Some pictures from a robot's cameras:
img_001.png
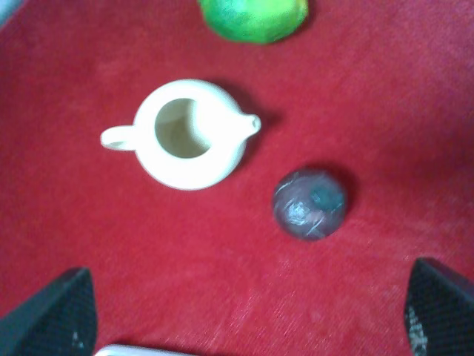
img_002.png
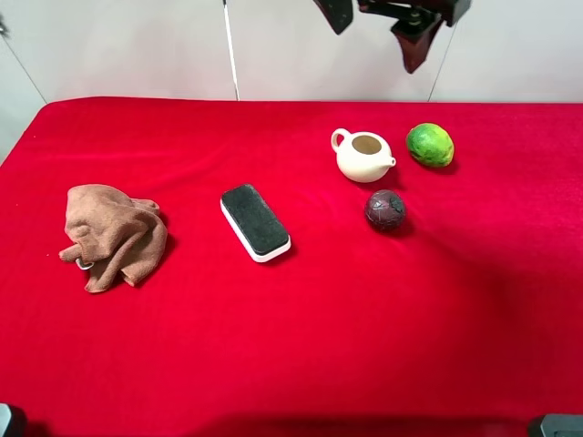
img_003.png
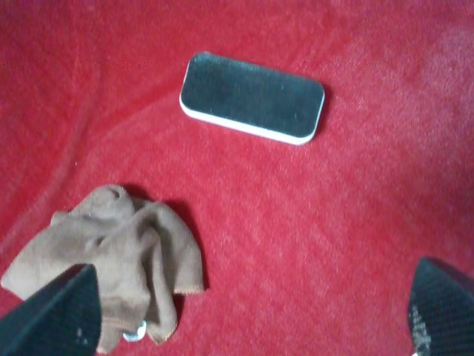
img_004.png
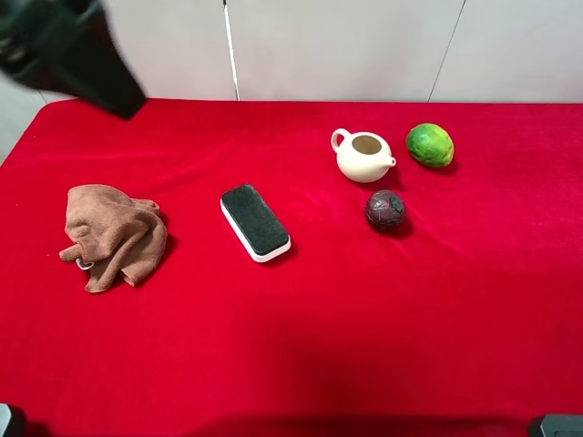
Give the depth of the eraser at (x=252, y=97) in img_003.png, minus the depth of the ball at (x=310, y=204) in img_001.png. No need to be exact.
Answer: 7 cm
